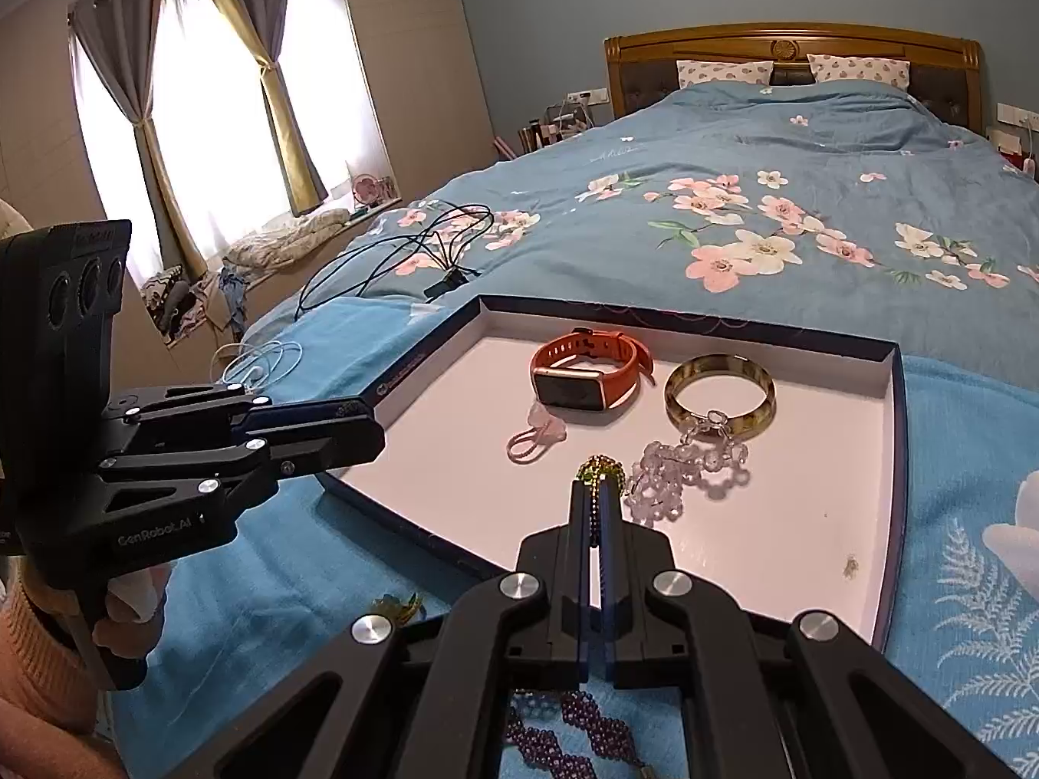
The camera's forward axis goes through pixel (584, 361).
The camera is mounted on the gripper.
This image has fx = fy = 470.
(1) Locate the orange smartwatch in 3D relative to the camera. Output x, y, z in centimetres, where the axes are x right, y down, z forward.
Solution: (-1.7, 0.4, 26.6)
